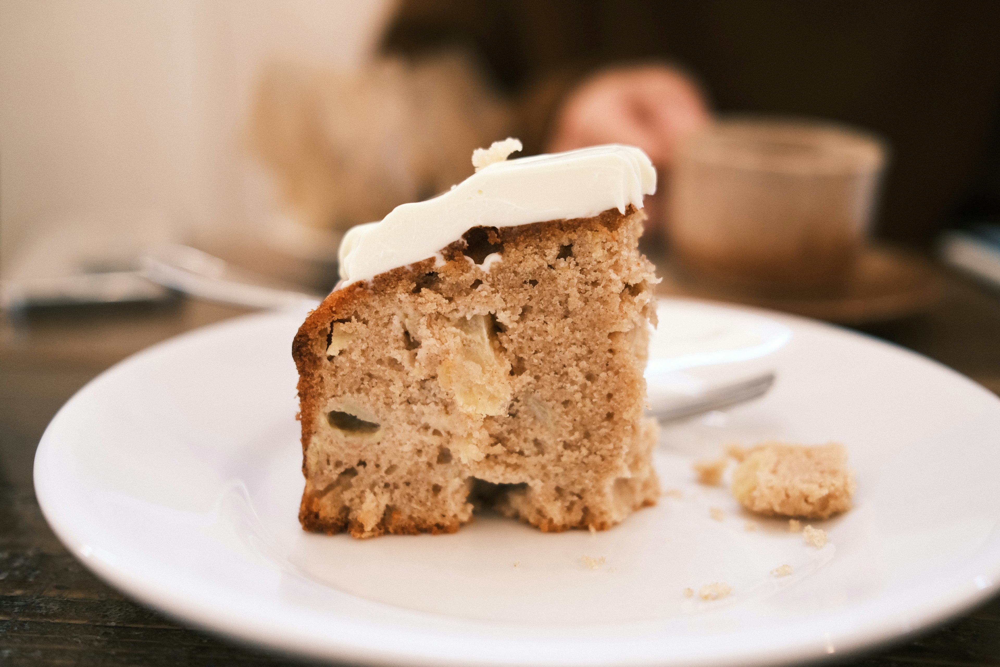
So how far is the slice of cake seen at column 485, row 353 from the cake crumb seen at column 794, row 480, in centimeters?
7.7 centimeters.
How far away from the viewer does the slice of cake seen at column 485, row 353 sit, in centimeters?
27.1 centimeters.
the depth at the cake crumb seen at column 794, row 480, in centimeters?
27.5 centimeters.
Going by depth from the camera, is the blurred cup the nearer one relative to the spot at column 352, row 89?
Yes.
